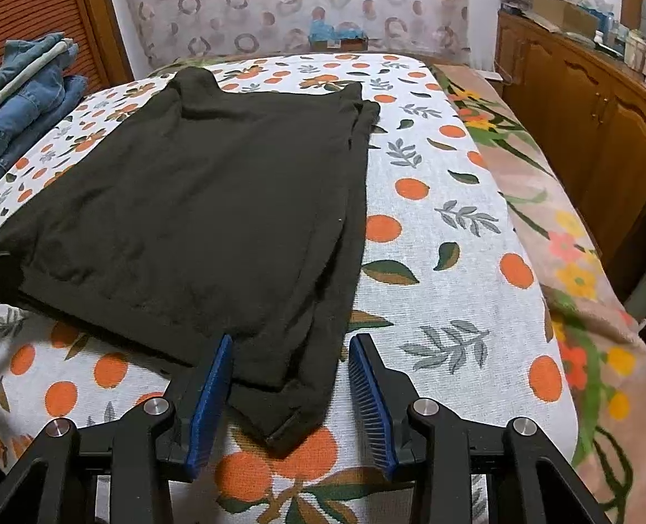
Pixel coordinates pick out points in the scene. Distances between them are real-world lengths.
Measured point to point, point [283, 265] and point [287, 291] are 16mm apart.
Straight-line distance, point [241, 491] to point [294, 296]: 82mm.
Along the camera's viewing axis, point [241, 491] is 102mm out.
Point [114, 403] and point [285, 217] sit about 125mm from each other.
